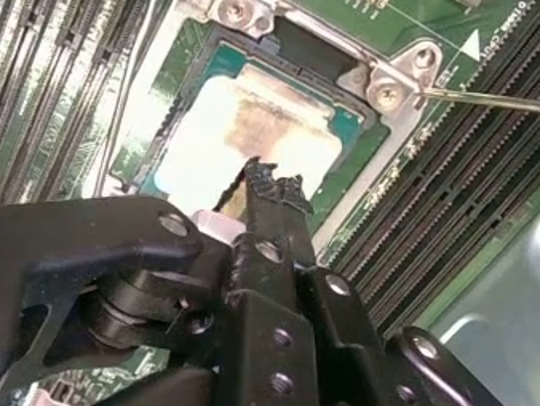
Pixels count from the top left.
- direct distance the small flat square cpu seen at (232, 135)–the spot at pixel (205, 61) (cm): 2.1
- the spot at pixel (374, 144) behind the spot at pixel (277, 392) (depth) (cm): 10.8
- distance camera to the small flat square cpu seen at (232, 135) (cm): 17.5
- measured distance the spot at pixel (412, 35) to the spot at pixel (374, 144) (cm): 3.1
- range to the spot at pixel (483, 259) (cm): 21.0
